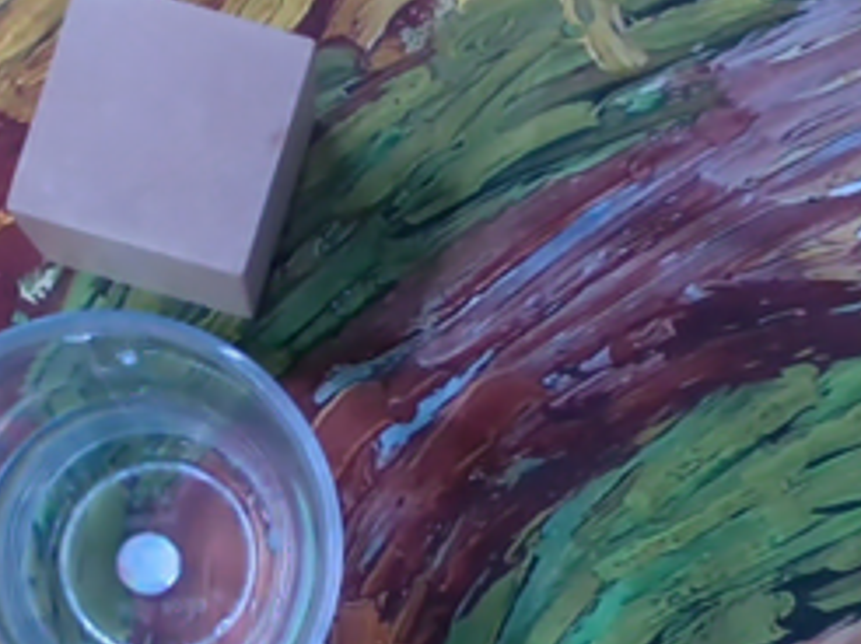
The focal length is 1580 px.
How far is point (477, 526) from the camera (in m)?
0.42
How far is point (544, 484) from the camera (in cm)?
42.3
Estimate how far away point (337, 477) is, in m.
0.42
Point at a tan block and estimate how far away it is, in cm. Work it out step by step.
Pixel: (162, 155)
Edges: (39, 107), (293, 183)
Size in pixels = √((293 − 39)² + (183 − 107)²) = 265 px
True size ≈ 6.2 cm
Distance from the camera = focal length × true size ÷ size in pixels = 1580 × 6.2 ÷ 265 = 37.0 cm
